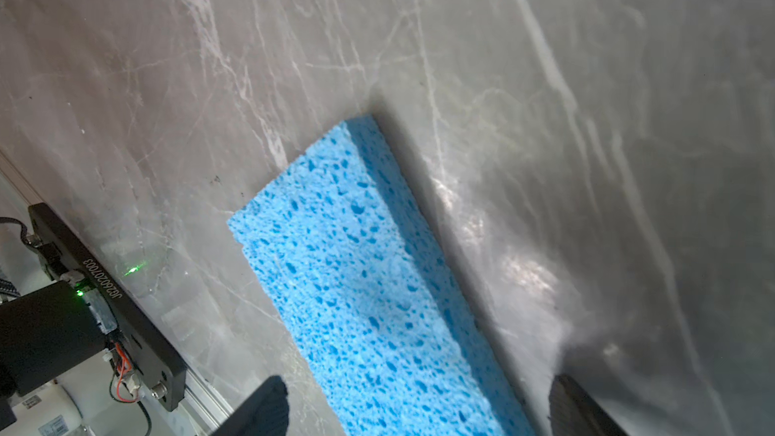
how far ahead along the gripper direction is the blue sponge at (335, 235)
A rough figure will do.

3cm

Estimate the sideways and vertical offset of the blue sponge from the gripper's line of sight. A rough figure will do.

3cm left; 3cm up

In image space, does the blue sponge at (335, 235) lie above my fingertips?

yes

